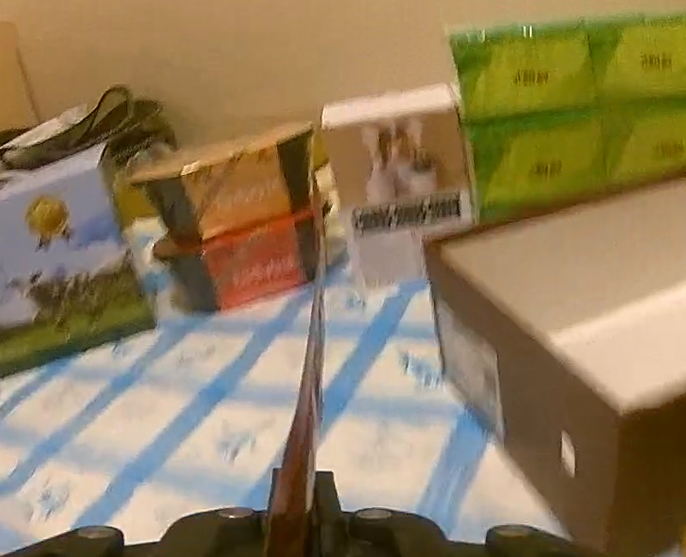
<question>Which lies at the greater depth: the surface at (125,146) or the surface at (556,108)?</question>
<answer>surface at (125,146)</answer>
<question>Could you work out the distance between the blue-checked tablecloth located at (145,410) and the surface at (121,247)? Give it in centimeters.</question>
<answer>19.9</answer>
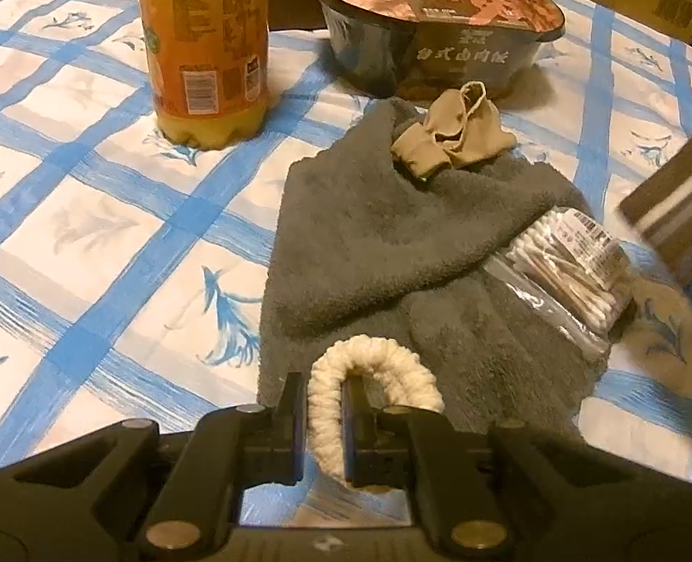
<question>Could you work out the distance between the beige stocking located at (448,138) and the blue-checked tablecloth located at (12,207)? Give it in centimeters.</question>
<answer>29.8</answer>
